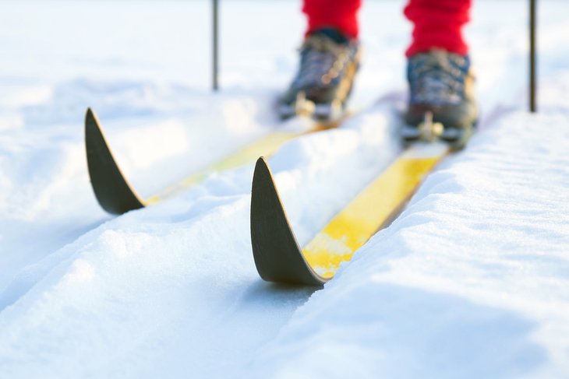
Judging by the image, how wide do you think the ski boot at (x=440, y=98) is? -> 0.3 feet
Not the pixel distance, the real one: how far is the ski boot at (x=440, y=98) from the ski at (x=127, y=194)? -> 1.9 feet
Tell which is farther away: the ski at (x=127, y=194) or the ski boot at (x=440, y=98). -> the ski boot
